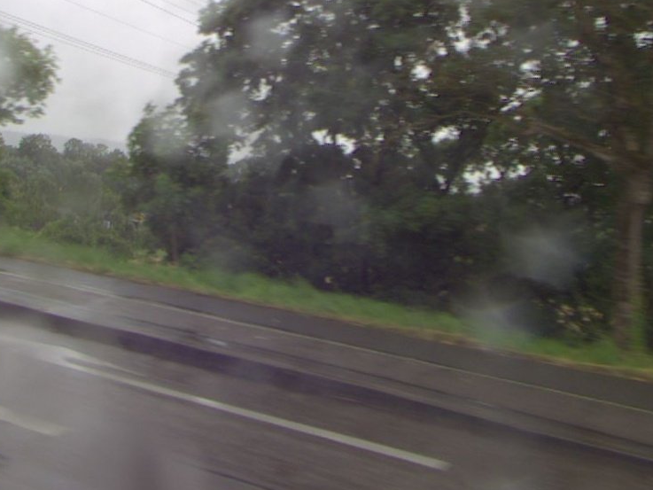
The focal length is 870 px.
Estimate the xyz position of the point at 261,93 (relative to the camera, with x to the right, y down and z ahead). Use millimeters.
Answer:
(-1608, -3564, 21316)

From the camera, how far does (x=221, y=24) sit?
18.5 m

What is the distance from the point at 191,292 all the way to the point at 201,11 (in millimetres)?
9370

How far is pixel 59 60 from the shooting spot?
14.6m

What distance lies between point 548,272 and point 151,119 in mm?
7930

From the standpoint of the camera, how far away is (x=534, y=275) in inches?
635

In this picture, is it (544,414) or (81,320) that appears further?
(81,320)

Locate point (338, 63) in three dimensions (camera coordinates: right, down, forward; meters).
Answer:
(0.19, -3.52, 17.69)

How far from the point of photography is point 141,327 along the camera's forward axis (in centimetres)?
916

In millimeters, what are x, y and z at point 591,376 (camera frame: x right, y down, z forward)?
(2775, 1336, 10097)

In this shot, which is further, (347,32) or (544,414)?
(347,32)

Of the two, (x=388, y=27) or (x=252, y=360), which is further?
(x=388, y=27)

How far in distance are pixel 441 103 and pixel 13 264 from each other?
301 inches

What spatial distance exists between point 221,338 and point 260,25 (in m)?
9.36

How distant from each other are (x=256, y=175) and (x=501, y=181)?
6843 millimetres

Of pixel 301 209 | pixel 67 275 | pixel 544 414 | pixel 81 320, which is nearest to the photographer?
pixel 544 414

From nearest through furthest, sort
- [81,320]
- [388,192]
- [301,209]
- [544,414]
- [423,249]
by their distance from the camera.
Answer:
[544,414] < [81,320] < [423,249] < [388,192] < [301,209]

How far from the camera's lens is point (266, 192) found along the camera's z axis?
19.9m

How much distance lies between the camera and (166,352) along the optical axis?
8.65m

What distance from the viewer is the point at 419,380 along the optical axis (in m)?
8.57

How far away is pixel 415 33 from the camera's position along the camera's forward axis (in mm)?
14526

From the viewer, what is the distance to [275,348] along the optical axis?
9.14 meters

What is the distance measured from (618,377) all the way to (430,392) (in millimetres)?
2973
